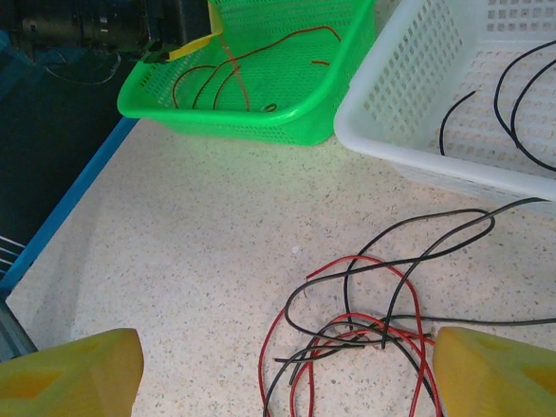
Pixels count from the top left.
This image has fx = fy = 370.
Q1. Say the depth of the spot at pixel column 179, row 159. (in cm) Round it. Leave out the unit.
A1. 58

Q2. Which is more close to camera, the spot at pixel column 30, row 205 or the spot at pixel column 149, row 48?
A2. spot at pixel column 149, row 48

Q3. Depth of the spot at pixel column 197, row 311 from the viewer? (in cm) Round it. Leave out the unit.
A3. 42

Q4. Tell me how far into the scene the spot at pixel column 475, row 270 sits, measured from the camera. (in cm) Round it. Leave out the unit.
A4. 31

